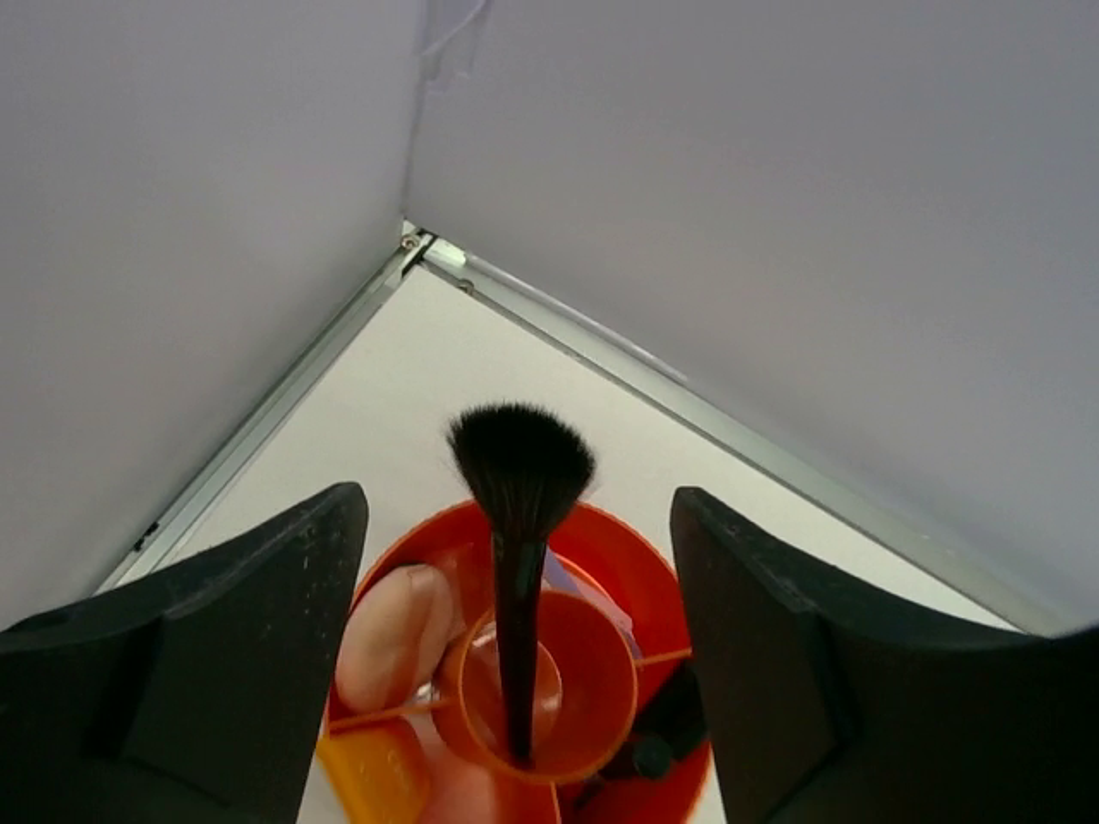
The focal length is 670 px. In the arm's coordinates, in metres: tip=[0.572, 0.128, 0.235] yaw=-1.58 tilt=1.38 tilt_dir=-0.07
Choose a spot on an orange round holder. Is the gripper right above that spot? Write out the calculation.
Orange round holder: pixel (425, 763)
Spot straight below the gripper: (515, 502)
Offset right in the picture ≈ 0.002 m
Offset up in the picture ≈ -0.051 m
Picture right, in the arm's axes = (cos(yaw), sin(yaw)) = (cos(-1.58), sin(-1.58)) = (-0.009, -1.000)
Picture up, in the arm's axes = (-sin(yaw), cos(yaw)) = (1.000, -0.009)
Move = offset right × picture right + offset up × picture up = 0.002 × (-0.009, -1.000) + (-0.051) × (1.000, -0.009) = (-0.051, -0.002) m
New position = tip + move = (0.572, 0.128) + (-0.051, -0.002) = (0.521, 0.126) m
Length of the move = √((-0.051)² + (-0.002)²) = 0.051 m
Lined up (within 0.02 m)? 0.051 ≥ 0.02, so no
